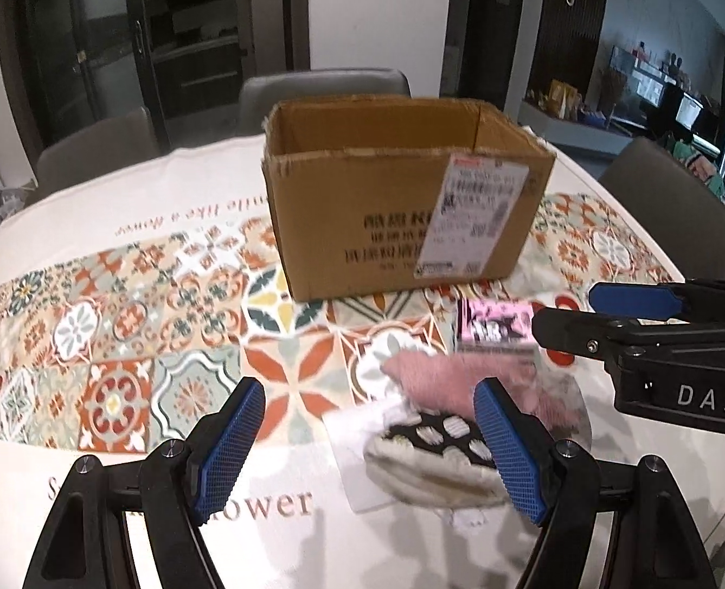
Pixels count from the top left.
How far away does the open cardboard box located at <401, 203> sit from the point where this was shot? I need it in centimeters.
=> The camera is 24 cm from the open cardboard box located at <401, 203>.
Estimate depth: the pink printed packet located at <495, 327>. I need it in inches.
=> The depth is 10 in.
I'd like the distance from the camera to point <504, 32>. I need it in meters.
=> Roughly 1.98 m.
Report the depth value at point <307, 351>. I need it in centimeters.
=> Depth: 28 cm.
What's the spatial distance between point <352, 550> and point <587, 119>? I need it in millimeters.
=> Somewhere around 2802 mm.
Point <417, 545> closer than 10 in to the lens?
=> Yes.
